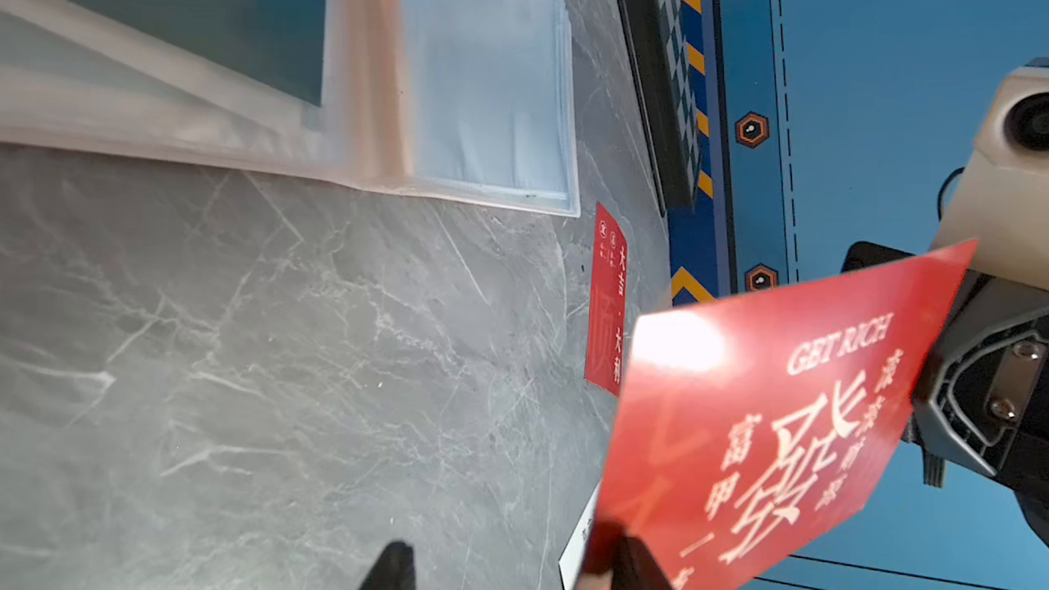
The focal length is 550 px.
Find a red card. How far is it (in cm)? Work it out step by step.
Position in the image: (610, 252)
Edge pixels: (603, 387), (612, 216)
Size in the image = √((612 − 603)² + (387 − 216)²) = 171 px
Actual size ≈ 14.1 cm
Distance from the camera = focal length × actual size / size in the image = 550 × 14.1 / 171 = 45.4 cm
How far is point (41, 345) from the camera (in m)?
0.12
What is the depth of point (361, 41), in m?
0.20
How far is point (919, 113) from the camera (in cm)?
67.3
